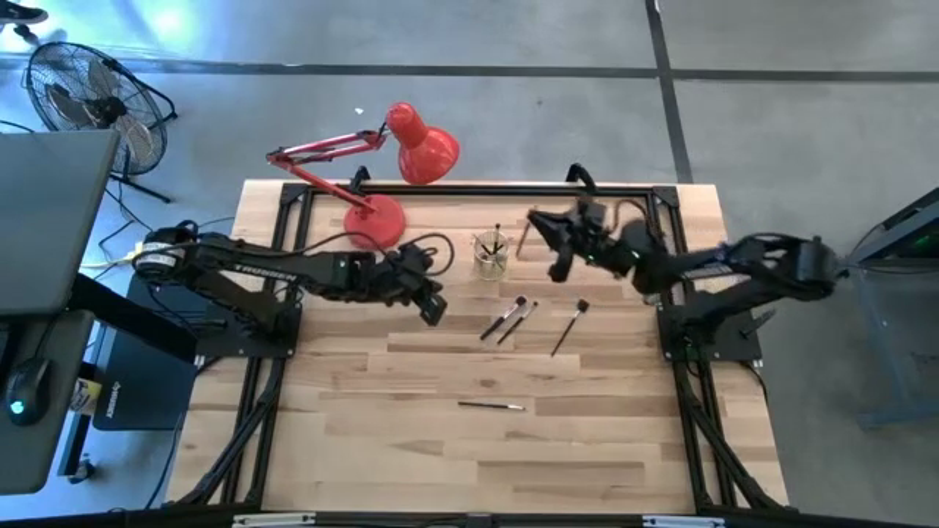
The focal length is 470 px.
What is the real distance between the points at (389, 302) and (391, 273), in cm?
11.7
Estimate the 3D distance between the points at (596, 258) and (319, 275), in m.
0.482
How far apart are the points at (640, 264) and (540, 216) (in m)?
0.196
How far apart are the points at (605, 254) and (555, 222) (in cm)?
10.8
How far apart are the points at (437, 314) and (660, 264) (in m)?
0.409
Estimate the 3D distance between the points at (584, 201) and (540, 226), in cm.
10.1
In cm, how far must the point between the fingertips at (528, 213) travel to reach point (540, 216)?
2.2
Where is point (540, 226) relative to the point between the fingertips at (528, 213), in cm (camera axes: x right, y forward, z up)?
2.1, -0.5, -2.5
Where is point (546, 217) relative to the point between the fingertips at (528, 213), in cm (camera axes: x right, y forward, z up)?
3.2, -0.4, -0.9
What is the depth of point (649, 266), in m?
0.827
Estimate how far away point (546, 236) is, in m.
0.869
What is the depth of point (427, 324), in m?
0.851
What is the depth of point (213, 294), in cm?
78.3
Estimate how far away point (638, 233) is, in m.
0.776
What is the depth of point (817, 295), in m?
0.673
